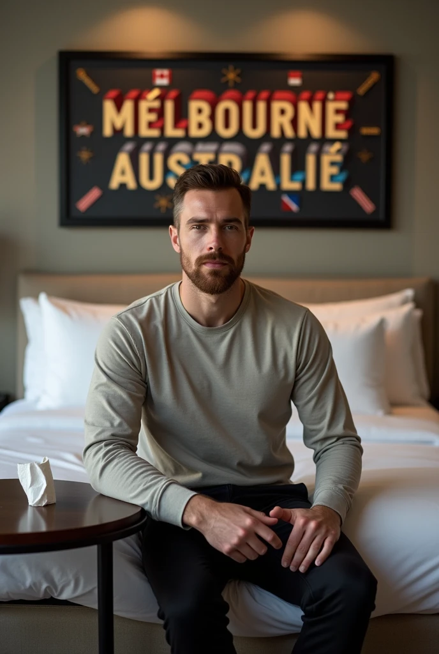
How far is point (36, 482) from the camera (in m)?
1.605
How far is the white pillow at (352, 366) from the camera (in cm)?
299.0
